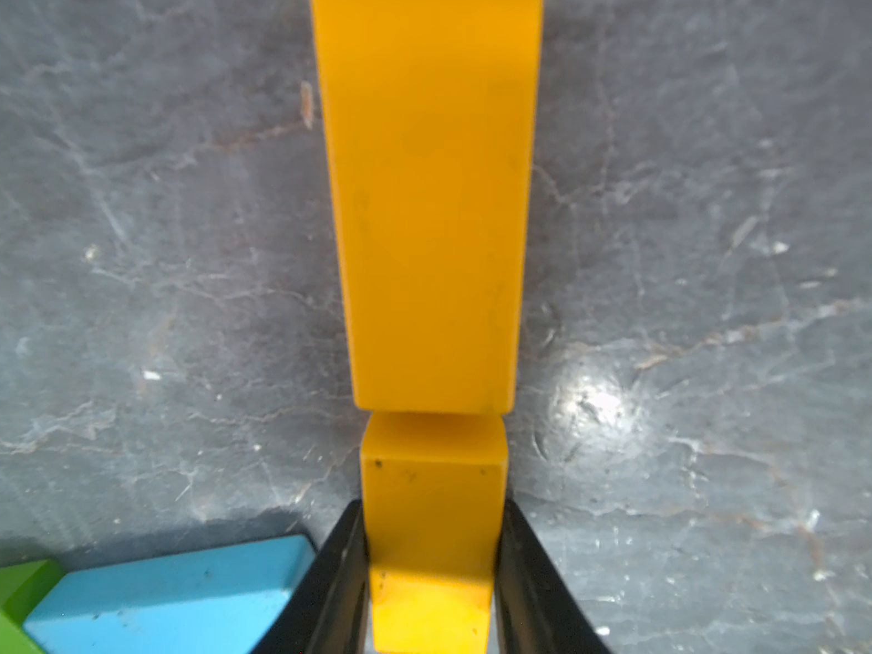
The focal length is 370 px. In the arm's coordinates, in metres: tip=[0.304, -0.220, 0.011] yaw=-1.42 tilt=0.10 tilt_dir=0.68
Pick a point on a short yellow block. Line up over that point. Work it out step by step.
Short yellow block: pixel (433, 508)
Spot straight below the gripper: (431, 521)
Offset right in the image ~ 0.002 m
Offset up in the image ~ 0.018 m
Image right, in the arm's axes = (cos(yaw), sin(yaw)) = (cos(-1.42), sin(-1.42)) = (0.150, -0.989)
Image up, in the arm's axes = (-sin(yaw), cos(yaw)) = (0.989, 0.150)
Move = offset right * image right + offset up * image up = 0.002 * (0.150, -0.989) + 0.018 * (0.989, 0.150) = (0.018, 0.001) m
New position = tip + move = (0.304, -0.220) + (0.018, 0.001) = (0.322, -0.219) m
Length of the move = sqrt(0.018**2 + 0.001**2) = 0.018 m
Lined up already (within 0.02 m)? 0.018 < 0.02, so yes
